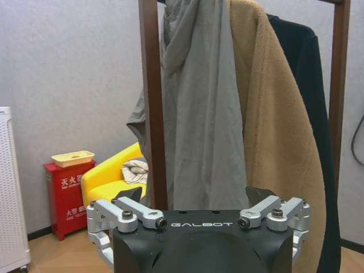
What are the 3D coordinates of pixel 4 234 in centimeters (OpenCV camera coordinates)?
(-104.2, 54.8, 128.9)

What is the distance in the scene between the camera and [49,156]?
70.03 inches

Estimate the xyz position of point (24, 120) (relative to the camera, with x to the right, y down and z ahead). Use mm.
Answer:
(-1179, -144, 1644)

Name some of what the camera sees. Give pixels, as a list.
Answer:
- rack post [152,102]
- grey coat [199,113]

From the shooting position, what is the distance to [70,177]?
1678 millimetres

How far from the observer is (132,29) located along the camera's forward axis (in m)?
2.21

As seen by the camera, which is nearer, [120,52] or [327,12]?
[327,12]

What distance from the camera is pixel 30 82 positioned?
165.8 cm

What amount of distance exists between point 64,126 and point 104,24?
38.79 inches

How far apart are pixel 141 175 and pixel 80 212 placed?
0.57 meters

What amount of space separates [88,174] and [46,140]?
0.45 metres

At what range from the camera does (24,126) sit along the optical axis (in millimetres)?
1646

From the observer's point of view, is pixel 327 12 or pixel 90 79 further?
pixel 90 79

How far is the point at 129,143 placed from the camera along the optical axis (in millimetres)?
2292

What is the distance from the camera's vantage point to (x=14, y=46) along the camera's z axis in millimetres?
1571

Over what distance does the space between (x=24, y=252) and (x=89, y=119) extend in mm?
1090

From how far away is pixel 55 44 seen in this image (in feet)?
5.73
